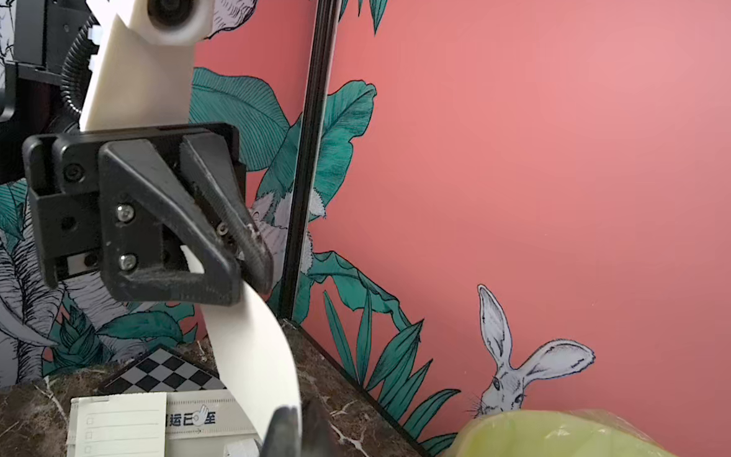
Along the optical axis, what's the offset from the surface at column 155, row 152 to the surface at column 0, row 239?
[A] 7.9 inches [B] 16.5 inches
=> B
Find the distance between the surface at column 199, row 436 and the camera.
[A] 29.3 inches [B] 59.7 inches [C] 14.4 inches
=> C
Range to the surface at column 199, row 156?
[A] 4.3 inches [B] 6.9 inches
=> B
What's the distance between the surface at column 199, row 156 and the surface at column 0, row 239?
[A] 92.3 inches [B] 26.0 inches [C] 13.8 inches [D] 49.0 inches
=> B
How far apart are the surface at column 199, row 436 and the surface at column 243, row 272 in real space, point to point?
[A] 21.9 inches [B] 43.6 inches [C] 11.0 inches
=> C
